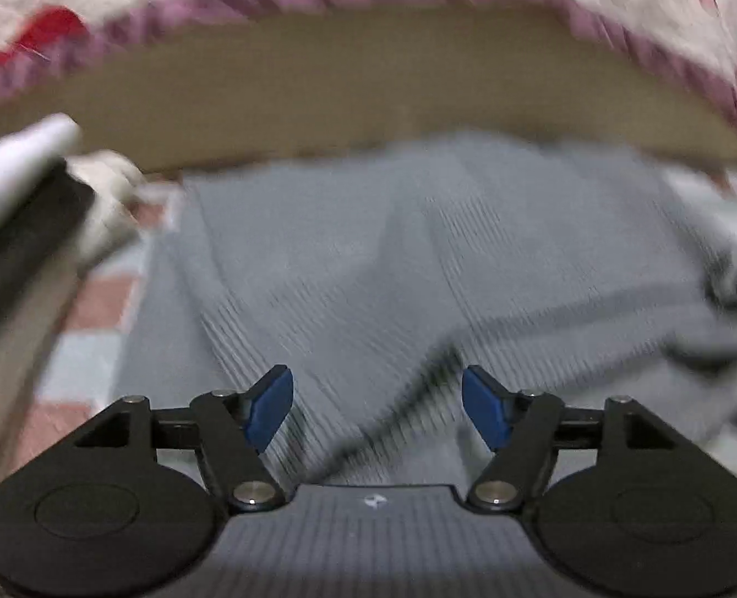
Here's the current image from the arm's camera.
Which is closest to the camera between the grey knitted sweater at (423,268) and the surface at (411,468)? The surface at (411,468)
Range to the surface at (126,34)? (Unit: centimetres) 32.0 cm
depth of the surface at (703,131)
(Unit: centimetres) 48.6 cm
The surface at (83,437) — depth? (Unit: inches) 2.7 in
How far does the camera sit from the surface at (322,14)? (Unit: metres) 0.360 m
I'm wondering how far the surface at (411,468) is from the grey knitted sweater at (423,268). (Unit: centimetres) 14.2 cm
